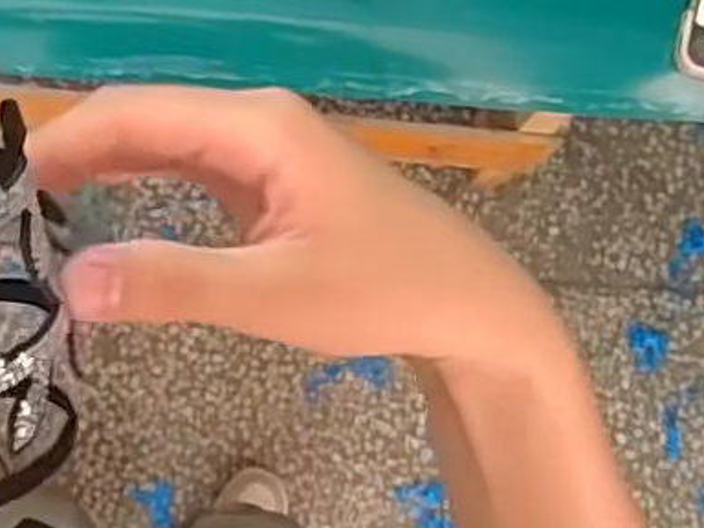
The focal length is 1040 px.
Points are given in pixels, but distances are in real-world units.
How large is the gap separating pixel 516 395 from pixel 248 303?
0.08 metres

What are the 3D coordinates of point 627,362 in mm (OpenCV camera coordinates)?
(355, 126, 1370)

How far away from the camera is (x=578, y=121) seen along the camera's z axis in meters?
1.42

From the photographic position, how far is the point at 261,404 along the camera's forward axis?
1.31m

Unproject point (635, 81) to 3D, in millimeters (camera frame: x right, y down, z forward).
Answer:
(170, -110, 637)

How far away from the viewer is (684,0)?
63.5 cm

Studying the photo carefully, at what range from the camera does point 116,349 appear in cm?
129.2

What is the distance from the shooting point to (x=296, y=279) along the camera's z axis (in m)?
0.25

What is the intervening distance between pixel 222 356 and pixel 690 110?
0.79 m

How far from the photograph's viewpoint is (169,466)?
128.3cm

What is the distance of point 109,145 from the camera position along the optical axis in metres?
0.25

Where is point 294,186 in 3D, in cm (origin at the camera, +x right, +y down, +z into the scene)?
(-1.5, -1.9, 25.5)

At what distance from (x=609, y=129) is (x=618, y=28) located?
813 millimetres

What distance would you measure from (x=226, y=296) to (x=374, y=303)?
38 millimetres

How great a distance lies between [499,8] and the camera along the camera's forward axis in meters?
0.64

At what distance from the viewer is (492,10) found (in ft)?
2.10

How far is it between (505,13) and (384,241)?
0.42m
